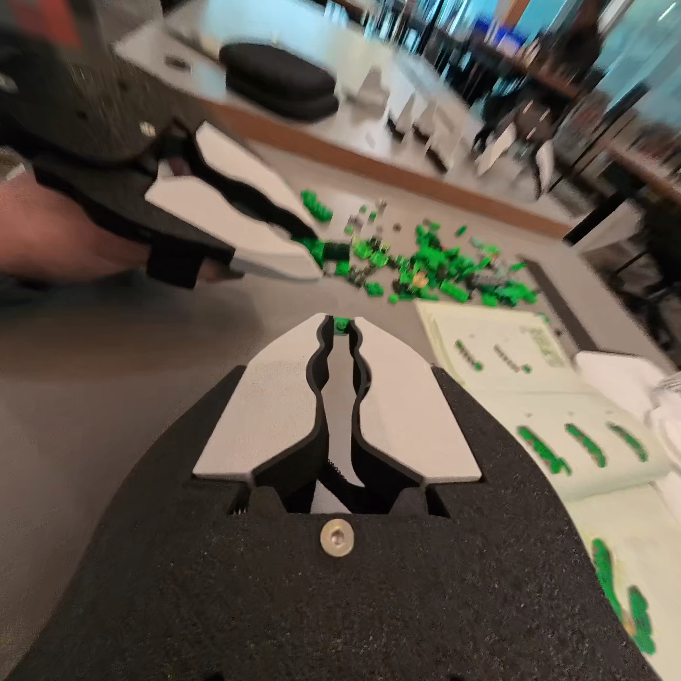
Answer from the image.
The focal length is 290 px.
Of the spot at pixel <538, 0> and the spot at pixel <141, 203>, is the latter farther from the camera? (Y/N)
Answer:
N
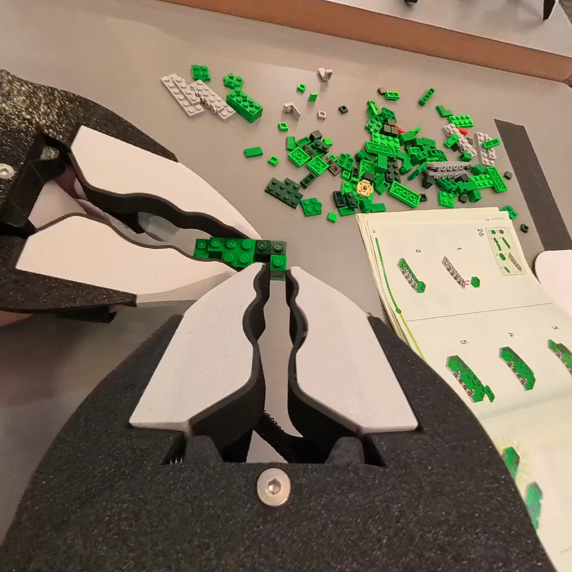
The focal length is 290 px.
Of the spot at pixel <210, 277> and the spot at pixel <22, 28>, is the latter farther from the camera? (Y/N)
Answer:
Y
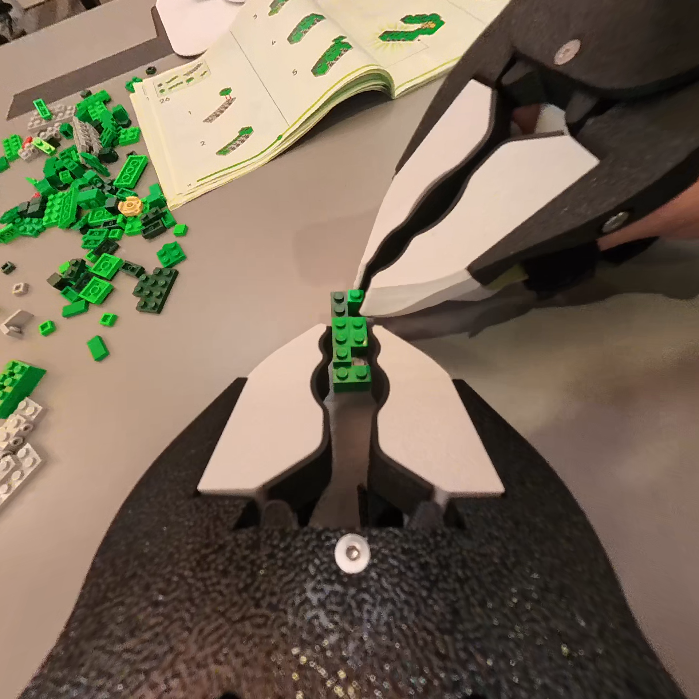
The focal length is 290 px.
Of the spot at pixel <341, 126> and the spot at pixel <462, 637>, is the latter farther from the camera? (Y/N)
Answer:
N
